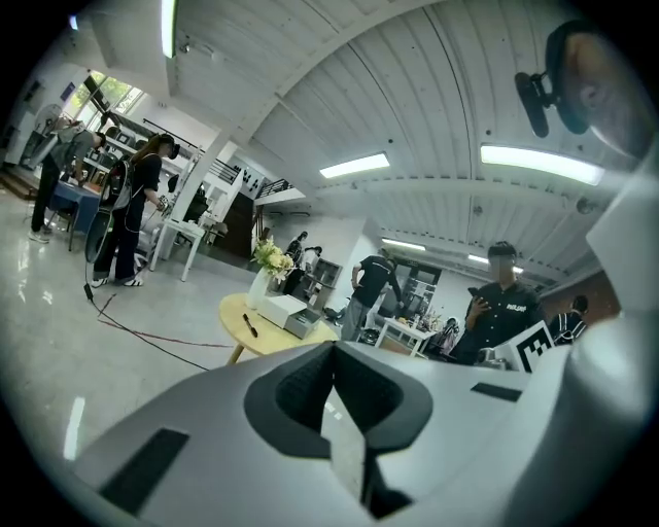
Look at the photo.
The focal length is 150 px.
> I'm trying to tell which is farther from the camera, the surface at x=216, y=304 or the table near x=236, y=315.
surface at x=216, y=304
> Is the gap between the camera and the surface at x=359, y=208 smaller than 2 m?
no
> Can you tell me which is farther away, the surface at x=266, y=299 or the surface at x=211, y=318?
surface at x=211, y=318
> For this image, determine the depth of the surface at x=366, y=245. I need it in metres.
4.22
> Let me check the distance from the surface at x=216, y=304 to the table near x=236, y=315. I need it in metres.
1.76
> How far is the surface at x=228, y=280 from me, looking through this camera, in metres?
2.88
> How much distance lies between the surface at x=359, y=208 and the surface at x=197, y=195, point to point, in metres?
3.93
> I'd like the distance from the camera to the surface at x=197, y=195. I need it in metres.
2.66
